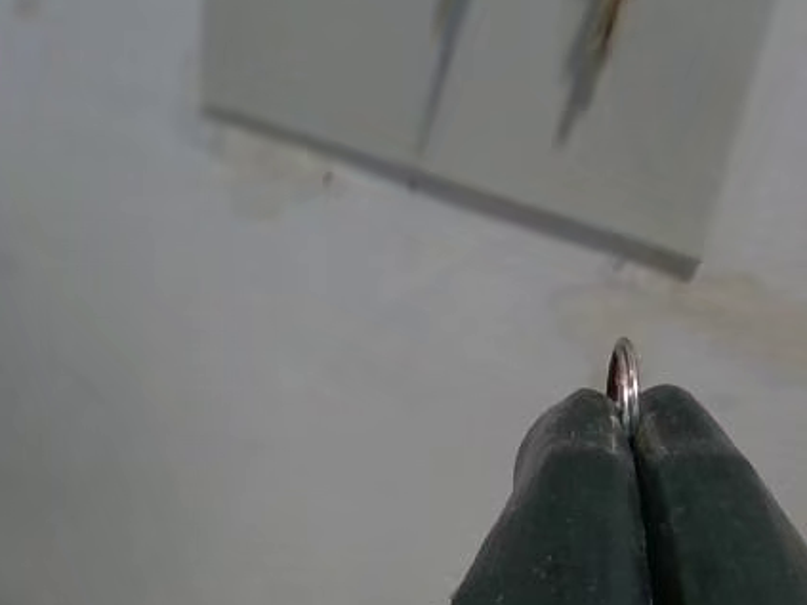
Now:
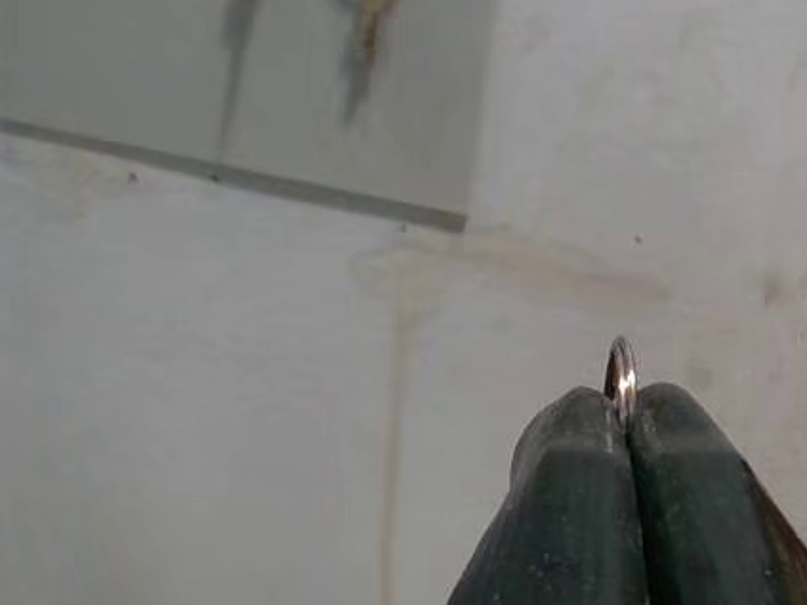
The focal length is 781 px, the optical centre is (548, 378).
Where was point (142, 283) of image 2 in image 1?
[326, 293]
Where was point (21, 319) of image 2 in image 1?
[214, 314]
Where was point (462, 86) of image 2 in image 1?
[719, 91]
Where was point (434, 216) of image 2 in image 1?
[658, 255]
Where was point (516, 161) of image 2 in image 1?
[777, 194]
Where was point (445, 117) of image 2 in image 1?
[690, 130]
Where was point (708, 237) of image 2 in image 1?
out of view
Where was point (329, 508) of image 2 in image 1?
hidden
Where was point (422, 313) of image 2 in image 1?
hidden
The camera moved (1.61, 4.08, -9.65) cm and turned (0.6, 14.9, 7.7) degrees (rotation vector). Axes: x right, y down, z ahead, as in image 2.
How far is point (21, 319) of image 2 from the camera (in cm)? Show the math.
In image 1: (214, 314)
Lens distortion: small
Without the rotation = (214, 314) rotated by (-0.6, -14.9, -7.7) degrees = (-69, 380)
Disparity in x = -69 − 21 = -90 px
Pixels from centre = -69 − 548 = -617 px
Depth = (focal length × move right − pixels from centre × move ahead) ÷ disparity = (781 × 1.61 − (-617) × (-9.65)) ÷ (-90) = (1257.41 − 5954.05) ÷ (-90) = -4696.64 ÷ (-90) = 52.2 cm
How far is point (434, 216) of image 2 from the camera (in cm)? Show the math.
In image 1: (658, 255)
Lens distortion: small
Without the rotation = (658, 255) rotated by (-0.6, -14.9, -7.7) degrees = (437, 263)
Disparity in y = 263 − 216 = 47 px
Pixels from centre = 263 − 378 = -115 px
Depth = (focal length × move down − pixels from centre × move ahead) ÷ disparity = (781 × 4.08 − (-115) × (-9.65)) ÷ 47 = (3186.48 − 1109.75) ÷ 47 = 2076.73 ÷ 47 = 44.2 cm
